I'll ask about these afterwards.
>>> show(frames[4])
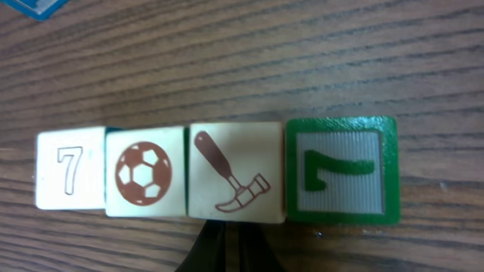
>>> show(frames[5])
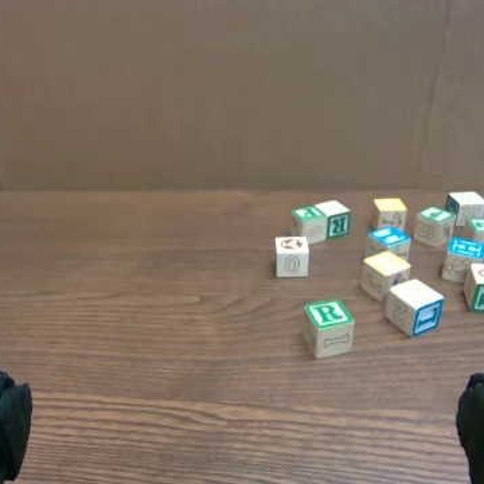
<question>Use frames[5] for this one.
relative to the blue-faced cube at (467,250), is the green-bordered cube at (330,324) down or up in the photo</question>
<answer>down</answer>
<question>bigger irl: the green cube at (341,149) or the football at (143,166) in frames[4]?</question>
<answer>the green cube</answer>
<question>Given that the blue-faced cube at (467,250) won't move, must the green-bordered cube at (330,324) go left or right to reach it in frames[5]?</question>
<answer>right</answer>
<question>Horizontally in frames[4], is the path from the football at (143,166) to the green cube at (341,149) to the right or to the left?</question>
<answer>right</answer>
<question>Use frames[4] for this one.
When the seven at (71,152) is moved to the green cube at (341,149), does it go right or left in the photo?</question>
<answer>right</answer>
